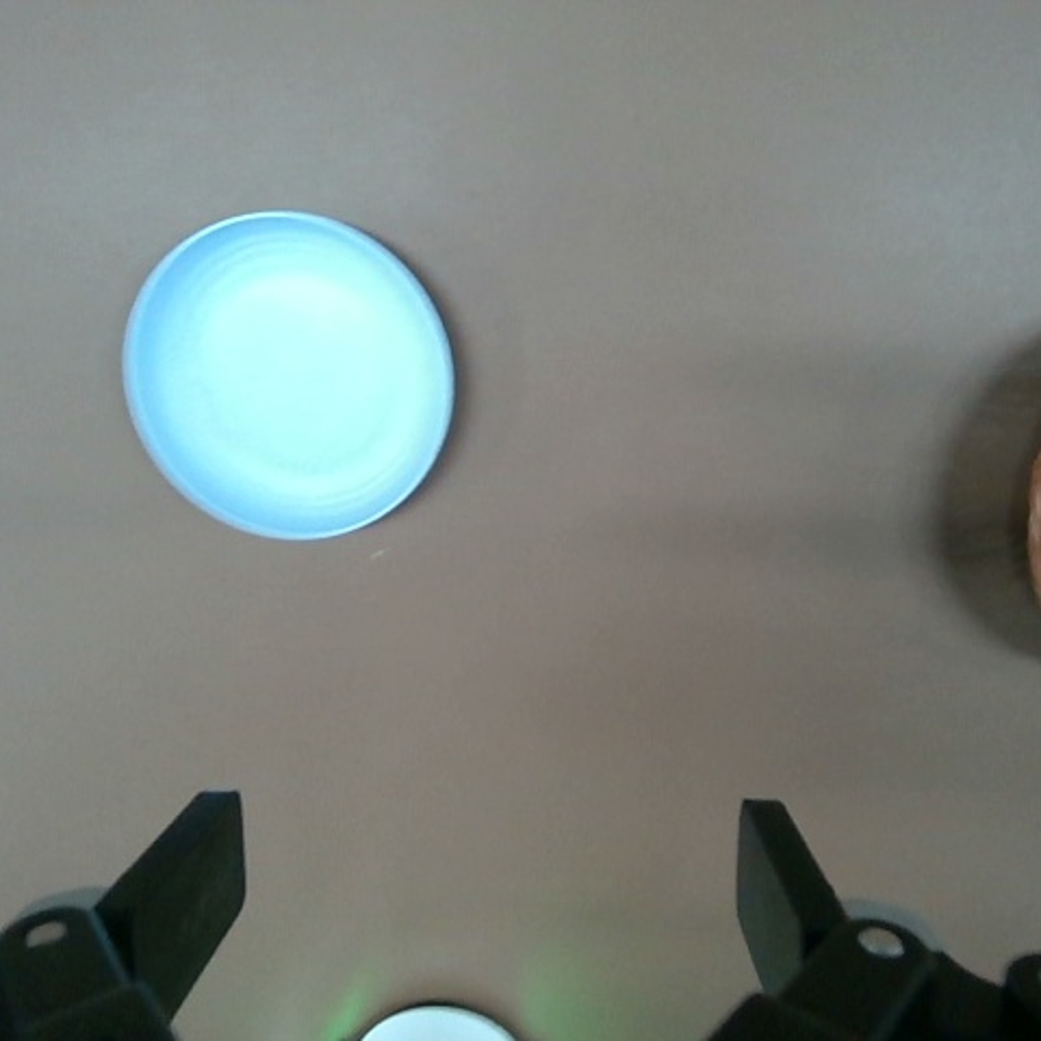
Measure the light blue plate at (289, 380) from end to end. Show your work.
Physical size: about 20.4 cm
Edge pixels: (124, 376), (452, 376)
Size in pixels = 452 - 124 = 328 px
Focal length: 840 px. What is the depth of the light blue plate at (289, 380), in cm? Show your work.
Distance from the camera = focal length * physical size / size in pixels = 840 * 20.4 / 328 = 52.2 cm
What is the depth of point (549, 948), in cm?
66.6
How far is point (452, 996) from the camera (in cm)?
68.4
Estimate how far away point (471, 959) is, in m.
0.672
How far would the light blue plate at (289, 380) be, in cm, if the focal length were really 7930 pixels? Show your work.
Distance from the camera = focal length * physical size / size in pixels = 7930 * 20.4 / 328 = 493.2 cm
